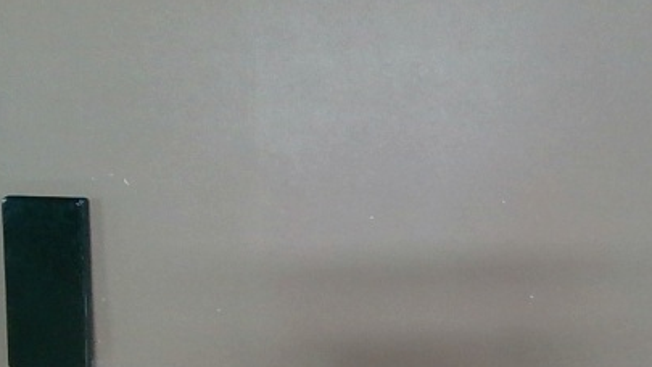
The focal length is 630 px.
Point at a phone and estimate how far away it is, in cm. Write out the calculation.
Pixel: (49, 282)
Edge pixels: (6, 286), (91, 283)
Apparent size = √((91 − 6)² + (286 − 283)²) = 85 px
Physical size ≈ 7.5 cm
Distance = focal length × physical size / apparent size = 630 × 7.5 / 85 = 55.6 cm
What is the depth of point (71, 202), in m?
0.532
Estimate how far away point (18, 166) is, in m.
0.536
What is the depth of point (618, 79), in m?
0.521
